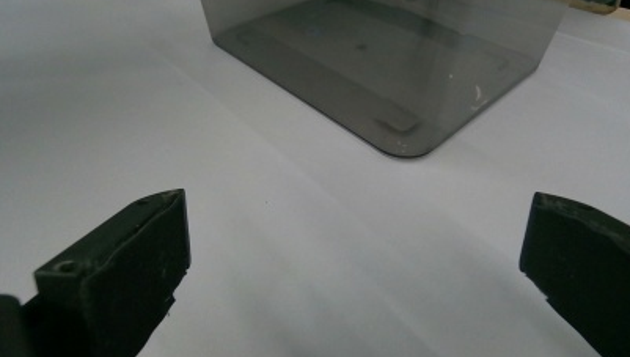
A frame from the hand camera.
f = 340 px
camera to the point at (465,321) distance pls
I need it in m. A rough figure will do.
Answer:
0.13
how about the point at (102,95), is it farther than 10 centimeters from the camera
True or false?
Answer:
True.
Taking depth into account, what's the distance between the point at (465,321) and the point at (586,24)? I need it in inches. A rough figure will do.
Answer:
12
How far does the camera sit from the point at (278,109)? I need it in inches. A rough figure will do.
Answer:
9
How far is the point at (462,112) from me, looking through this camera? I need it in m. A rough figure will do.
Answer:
0.19
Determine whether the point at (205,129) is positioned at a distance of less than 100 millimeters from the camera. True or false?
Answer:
False.
